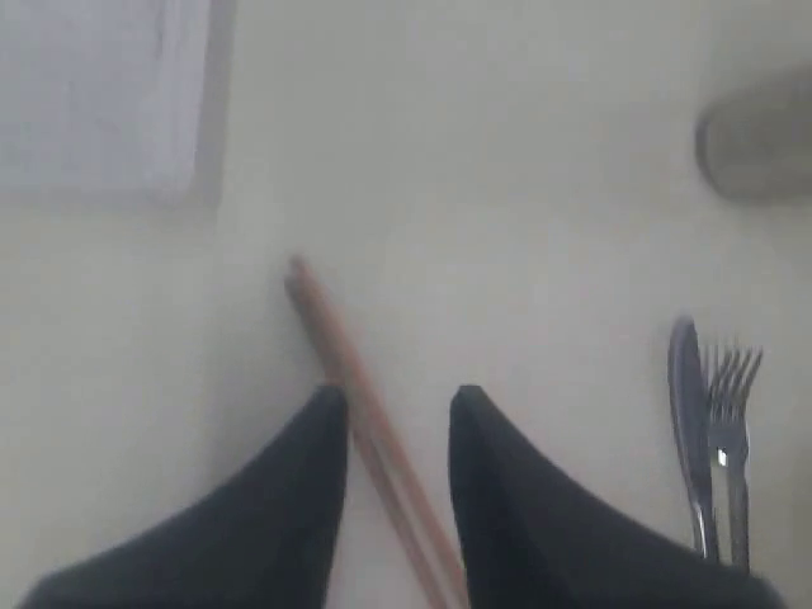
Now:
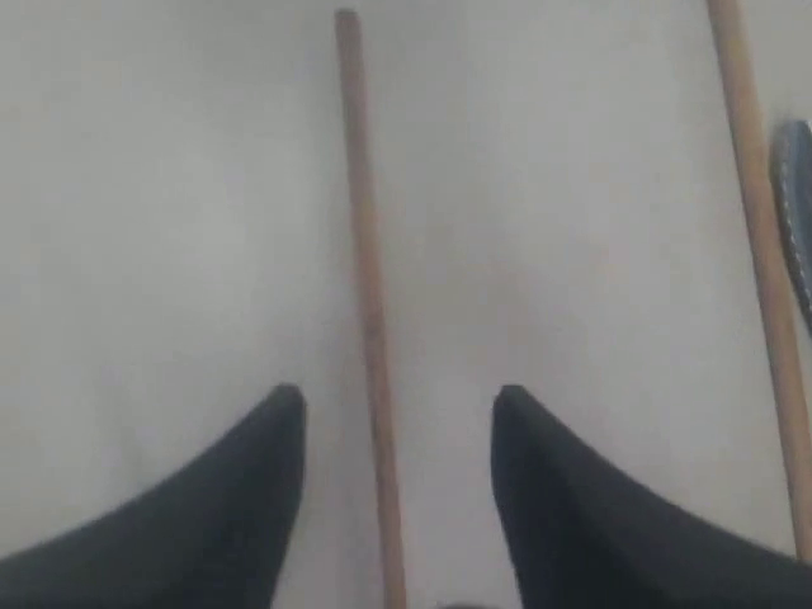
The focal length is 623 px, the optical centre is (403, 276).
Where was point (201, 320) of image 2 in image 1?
[361, 336]
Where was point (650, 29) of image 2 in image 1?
[633, 255]
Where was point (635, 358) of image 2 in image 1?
[586, 427]
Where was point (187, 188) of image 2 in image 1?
[376, 262]
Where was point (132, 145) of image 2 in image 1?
[355, 230]
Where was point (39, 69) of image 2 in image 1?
[319, 175]
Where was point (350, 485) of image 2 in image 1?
[416, 456]
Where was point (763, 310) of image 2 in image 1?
[657, 420]
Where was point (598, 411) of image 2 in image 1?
[560, 452]
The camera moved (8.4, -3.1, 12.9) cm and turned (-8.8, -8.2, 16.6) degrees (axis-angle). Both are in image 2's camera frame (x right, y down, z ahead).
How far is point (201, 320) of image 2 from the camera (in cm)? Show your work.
Same point in image 1: (361, 336)
Lens distortion: small
Corrected for the turn = (361, 336) rotated by (8.8, 8.2, -16.6) degrees = (454, 238)
Disparity in x = 454 − 201 = 253 px
Pixels from centre = 454 − 403 = 51 px
Depth = (focal length × move right − pixels from centre × move ahead) / disparity = (623 × 8.4 − 51 × 12.9) / 253 = (5233.2 − 657.9) / 253 = 4575.3 / 253 = 18.1 cm
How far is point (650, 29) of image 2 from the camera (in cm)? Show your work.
Same point in image 1: (633, 255)
Lens distortion: small
Corrected for the turn = (633, 255) rotated by (8.8, 8.2, -16.6) degrees = (715, 69)
Disparity in x = 715 − 650 = 65 px
Pixels from centre = 715 − 403 = 312 px
Depth = (focal length × move right − pixels from centre × move ahead) / disparity = (623 × 8.4 − 312 × 12.9) / 65 = (5233.2 − 4024.8) / 65 = 1208.4 / 65 = 18.6 cm
